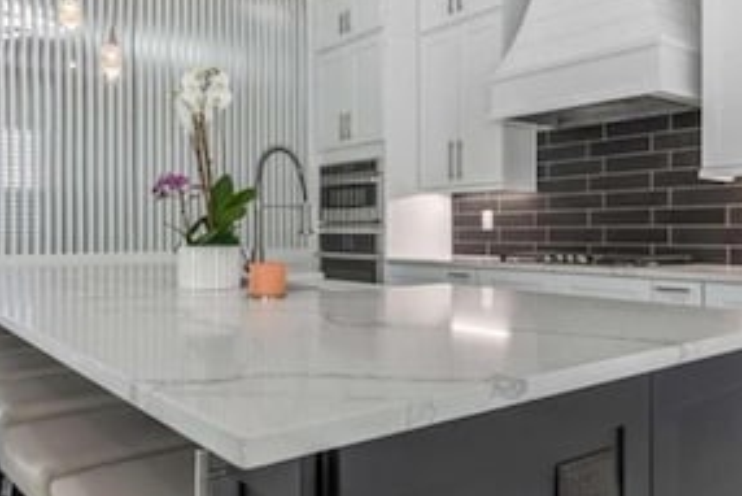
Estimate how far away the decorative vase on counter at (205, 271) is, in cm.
209.8
